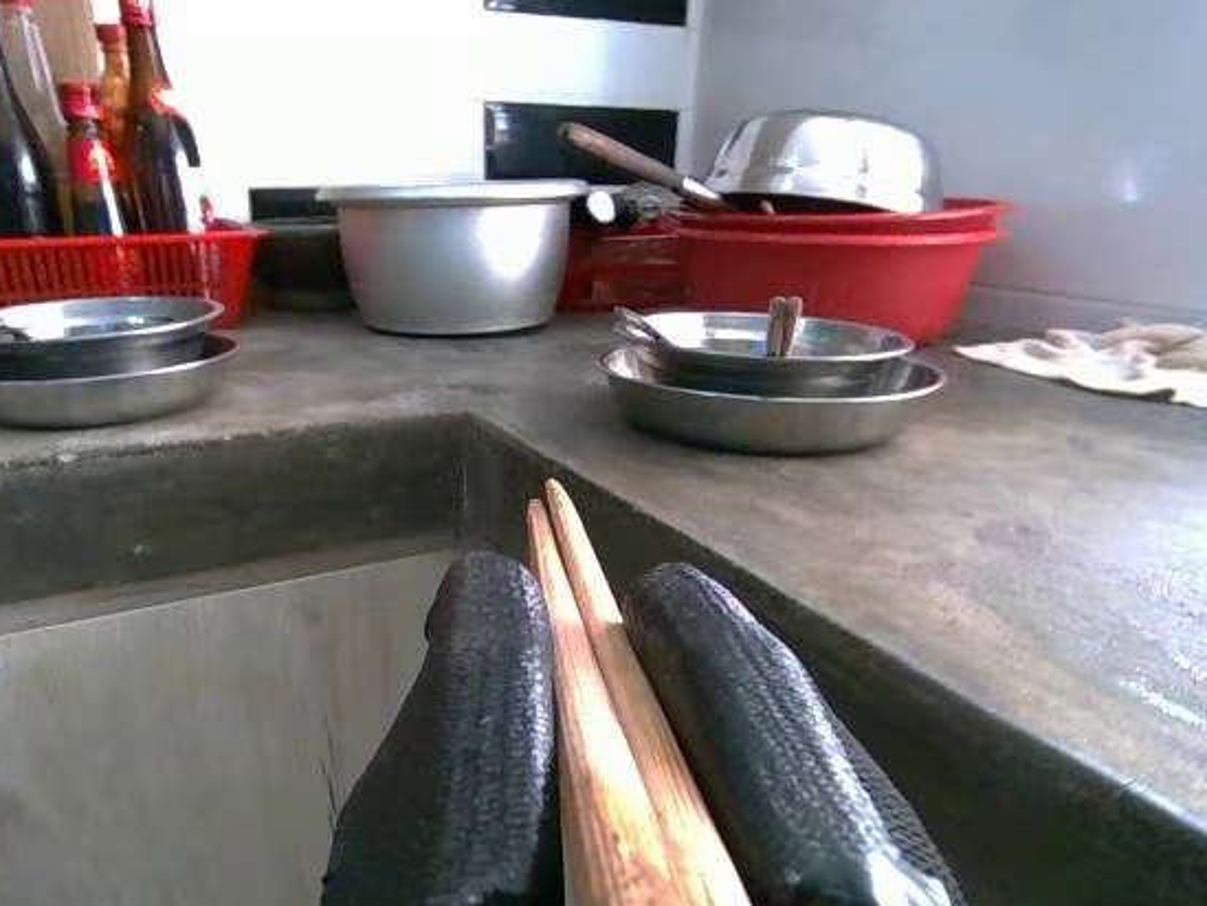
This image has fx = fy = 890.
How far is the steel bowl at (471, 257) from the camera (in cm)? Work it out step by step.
True size ≈ 18.9 cm
Edges: (346, 263), (566, 254)
Size in pixels = √((566 - 346)² + (263 - 254)²) = 220 px
Depth = focal length · true size / size in pixels = 890 · 18.9 / 220 = 76.5 cm
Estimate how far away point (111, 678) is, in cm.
49.6
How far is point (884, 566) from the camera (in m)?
0.33
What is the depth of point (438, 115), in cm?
101.4
